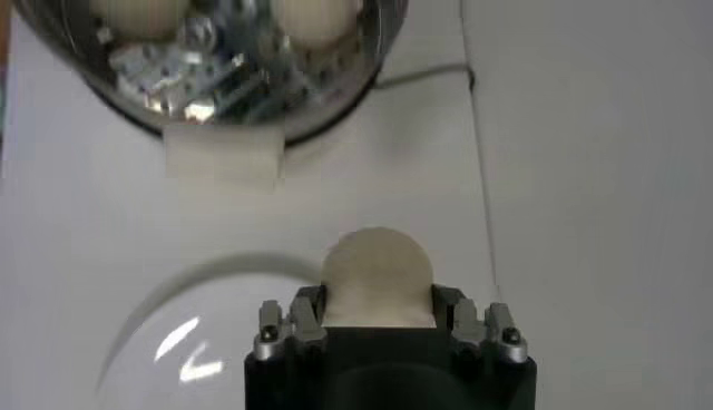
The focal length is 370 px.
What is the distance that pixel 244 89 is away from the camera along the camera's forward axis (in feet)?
1.074

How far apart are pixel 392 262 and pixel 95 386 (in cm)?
38.6

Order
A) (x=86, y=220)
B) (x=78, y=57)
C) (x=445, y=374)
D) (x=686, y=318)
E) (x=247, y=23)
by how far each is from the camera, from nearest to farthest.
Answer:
(x=445, y=374) → (x=78, y=57) → (x=247, y=23) → (x=86, y=220) → (x=686, y=318)

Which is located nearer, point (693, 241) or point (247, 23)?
point (247, 23)

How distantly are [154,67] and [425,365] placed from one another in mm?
322

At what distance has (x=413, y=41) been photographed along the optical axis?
0.535 meters

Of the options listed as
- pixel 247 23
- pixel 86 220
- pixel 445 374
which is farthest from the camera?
pixel 86 220

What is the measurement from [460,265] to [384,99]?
253 mm

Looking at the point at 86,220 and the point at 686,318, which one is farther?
the point at 686,318

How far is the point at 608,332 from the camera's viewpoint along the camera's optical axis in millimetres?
530

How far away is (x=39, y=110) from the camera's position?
418 millimetres

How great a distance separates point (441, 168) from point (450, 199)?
4.6 cm

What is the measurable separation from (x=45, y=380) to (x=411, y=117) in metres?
0.525

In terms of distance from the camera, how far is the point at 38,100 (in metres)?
0.419

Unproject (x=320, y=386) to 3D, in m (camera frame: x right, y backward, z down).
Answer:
(-0.014, -0.130, 0.064)

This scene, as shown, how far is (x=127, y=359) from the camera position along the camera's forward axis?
0.386 m

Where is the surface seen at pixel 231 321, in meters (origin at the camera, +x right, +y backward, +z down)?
(-0.151, -0.423, 0.133)

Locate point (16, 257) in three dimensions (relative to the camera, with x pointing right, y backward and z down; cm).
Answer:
(-37.3, -39.2, 5.6)

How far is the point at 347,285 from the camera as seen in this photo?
0.213m

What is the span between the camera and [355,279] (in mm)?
213

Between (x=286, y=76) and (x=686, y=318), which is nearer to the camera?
(x=286, y=76)

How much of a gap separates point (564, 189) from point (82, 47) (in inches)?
23.69

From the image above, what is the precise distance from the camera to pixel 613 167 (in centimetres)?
57.6
